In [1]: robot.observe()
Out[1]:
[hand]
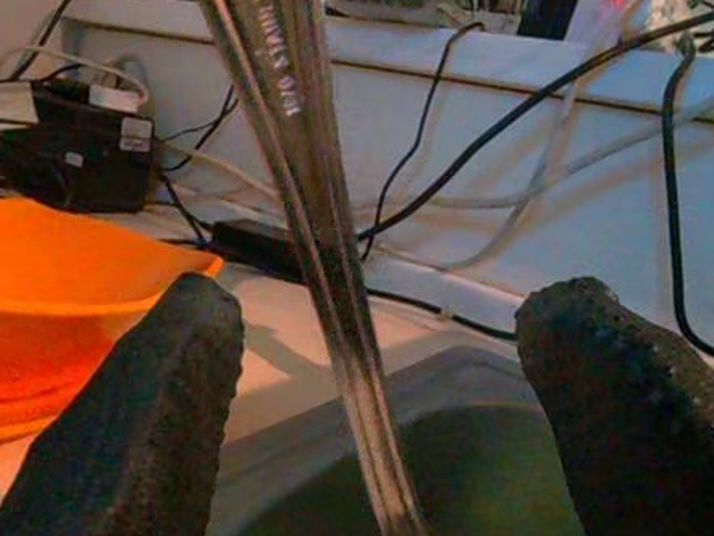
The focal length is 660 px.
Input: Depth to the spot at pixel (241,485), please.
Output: roughly 25.9 centimetres
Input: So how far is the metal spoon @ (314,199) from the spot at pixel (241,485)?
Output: roughly 20.6 centimetres
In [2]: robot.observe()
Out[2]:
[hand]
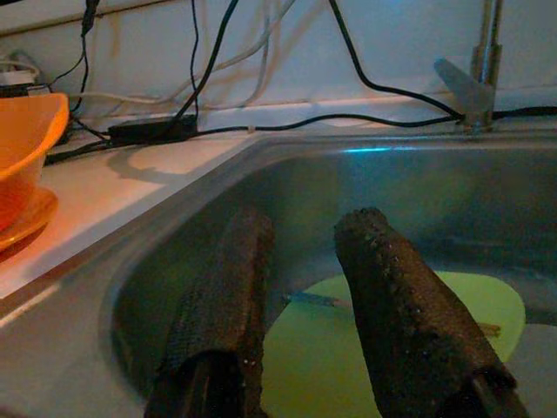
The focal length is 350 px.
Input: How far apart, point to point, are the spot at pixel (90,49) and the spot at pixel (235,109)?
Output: roughly 28.0 centimetres
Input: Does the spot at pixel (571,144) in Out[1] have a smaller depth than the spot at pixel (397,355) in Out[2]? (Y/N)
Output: N
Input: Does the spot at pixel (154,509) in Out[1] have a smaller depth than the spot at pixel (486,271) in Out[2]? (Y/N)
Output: Y
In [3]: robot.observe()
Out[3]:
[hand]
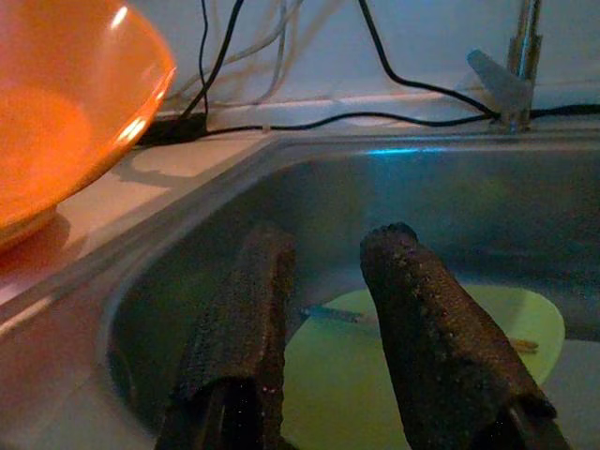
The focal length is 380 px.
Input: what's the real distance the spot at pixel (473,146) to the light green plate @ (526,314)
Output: roughly 16.6 centimetres
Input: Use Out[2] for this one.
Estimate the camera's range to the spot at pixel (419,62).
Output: roughly 41.5 centimetres
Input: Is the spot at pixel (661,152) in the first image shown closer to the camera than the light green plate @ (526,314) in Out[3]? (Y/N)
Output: N
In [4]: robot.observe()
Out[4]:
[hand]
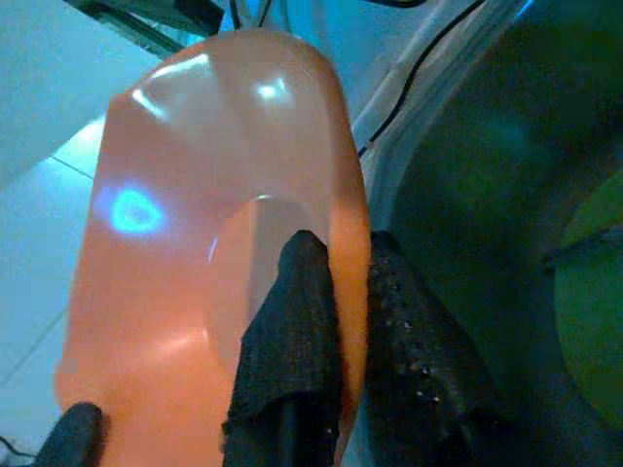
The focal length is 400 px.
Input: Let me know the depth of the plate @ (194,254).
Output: roughly 19.9 centimetres
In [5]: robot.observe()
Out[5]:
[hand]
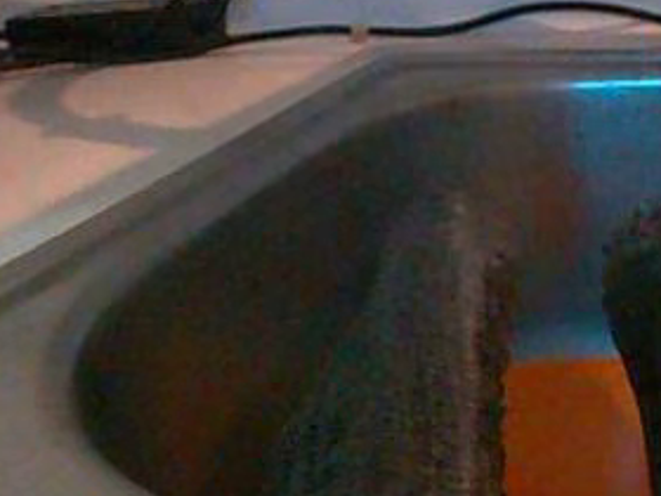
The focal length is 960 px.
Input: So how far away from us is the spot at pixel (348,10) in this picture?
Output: roughly 59.2 centimetres
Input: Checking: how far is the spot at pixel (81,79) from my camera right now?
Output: roughly 59.0 centimetres
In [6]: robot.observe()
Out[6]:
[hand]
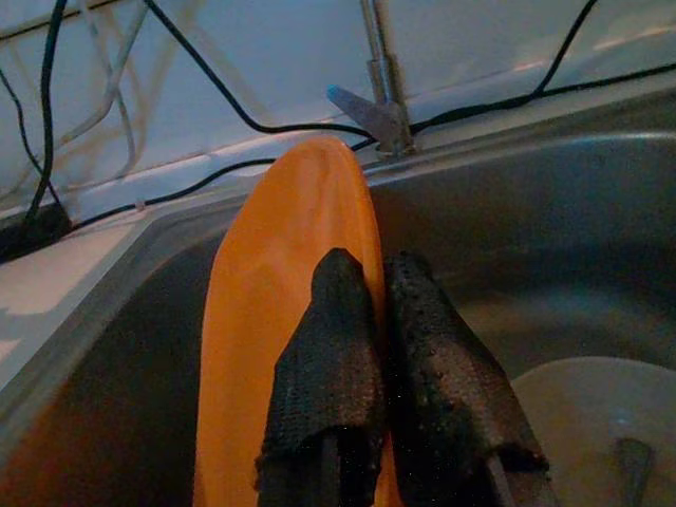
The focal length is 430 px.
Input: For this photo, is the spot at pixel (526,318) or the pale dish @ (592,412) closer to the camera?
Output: the pale dish @ (592,412)
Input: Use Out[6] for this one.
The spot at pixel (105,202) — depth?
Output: roughly 48.4 centimetres
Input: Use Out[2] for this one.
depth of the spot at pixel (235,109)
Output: roughly 53.2 centimetres
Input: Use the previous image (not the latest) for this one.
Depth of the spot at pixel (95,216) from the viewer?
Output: roughly 35.2 centimetres
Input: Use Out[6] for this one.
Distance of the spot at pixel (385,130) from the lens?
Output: roughly 36.5 centimetres
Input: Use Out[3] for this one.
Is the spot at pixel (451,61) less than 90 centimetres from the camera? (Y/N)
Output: Y
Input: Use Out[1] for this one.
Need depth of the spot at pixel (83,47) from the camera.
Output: roughly 80.1 centimetres
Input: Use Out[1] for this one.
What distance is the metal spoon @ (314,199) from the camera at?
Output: roughly 8.1 centimetres
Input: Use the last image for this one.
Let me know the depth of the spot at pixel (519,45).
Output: roughly 39.8 centimetres
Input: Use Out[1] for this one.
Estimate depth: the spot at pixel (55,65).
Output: roughly 76.3 centimetres
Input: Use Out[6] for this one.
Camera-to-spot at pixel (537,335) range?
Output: roughly 38.8 centimetres
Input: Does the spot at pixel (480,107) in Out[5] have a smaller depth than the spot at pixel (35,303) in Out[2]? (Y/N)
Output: N
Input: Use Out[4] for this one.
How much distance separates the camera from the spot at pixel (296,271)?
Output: roughly 7.1 centimetres
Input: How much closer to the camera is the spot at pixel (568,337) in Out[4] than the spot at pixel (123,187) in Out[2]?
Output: 5.5 centimetres
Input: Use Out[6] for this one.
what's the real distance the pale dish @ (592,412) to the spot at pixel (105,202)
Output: roughly 50.8 centimetres
